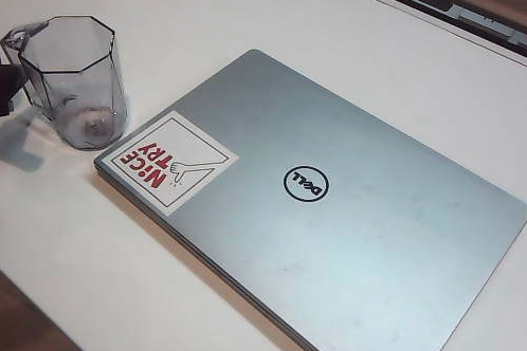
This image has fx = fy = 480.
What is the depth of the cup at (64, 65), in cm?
43.1
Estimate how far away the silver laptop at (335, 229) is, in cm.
42.0
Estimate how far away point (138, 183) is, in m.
0.427
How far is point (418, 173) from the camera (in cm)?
43.6
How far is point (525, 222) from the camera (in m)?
0.409
